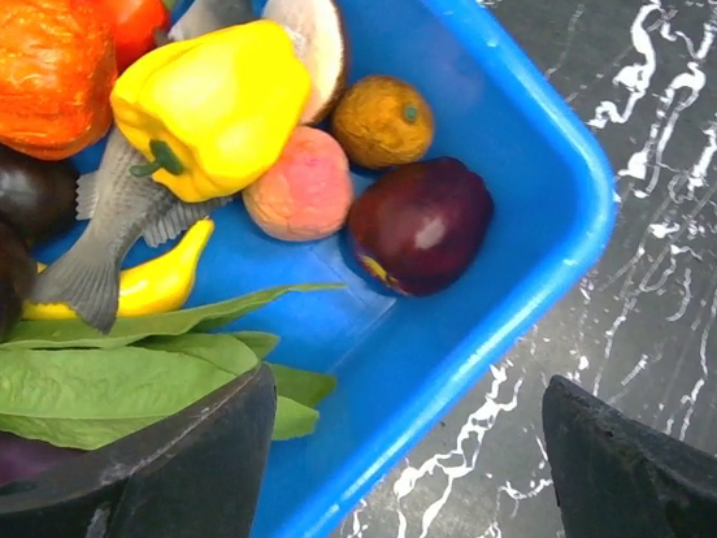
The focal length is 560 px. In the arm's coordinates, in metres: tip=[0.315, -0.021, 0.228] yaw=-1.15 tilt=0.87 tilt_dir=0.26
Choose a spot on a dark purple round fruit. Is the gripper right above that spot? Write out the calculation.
Dark purple round fruit: at (421, 213)
Where the gripper would land: (350, 339)
Gap right in the image ~ 0.031 m
Gap up in the image ~ 0.069 m
Image right, in the arm's axes = (cos(yaw), sin(yaw)) = (cos(-1.15), sin(-1.15)) = (0.408, -0.913)
Image up, in the arm's axes = (-sin(yaw), cos(yaw)) = (0.913, 0.408)
Move = gap right * image right + gap up * image up = 0.031 * (0.408, -0.913) + 0.069 * (0.913, 0.408) = (0.076, 0.000) m
New position = tip + move = (0.315, -0.021) + (0.076, 0.000) = (0.391, -0.021) m
Distance to move = sqrt(0.076**2 + 0.000**2) = 0.076 m
Lined up (within 0.02 m)? 0.076 >= 0.02, so no
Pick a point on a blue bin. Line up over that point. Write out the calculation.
Blue bin: at (405, 350)
Where the gripper would land: (350, 339)
Gap right in the image ~ 0.024 m
Gap up in the image ~ -0.002 m
Image right, in the arm's axes = (cos(yaw), sin(yaw)) = (cos(-1.15), sin(-1.15)) = (0.408, -0.913)
Image up, in the arm's axes = (-sin(yaw), cos(yaw)) = (0.913, 0.408)
Move = gap right * image right + gap up * image up = 0.024 * (0.408, -0.913) + (-0.002) * (0.913, 0.408) = (0.008, -0.023) m
New position = tip + move = (0.315, -0.021) + (0.008, -0.023) = (0.323, -0.044) m
Distance to move = sqrt(0.008**2 + (-0.023)**2) = 0.024 m
Lined up already (within 0.02 m)? 0.024 >= 0.02, so no
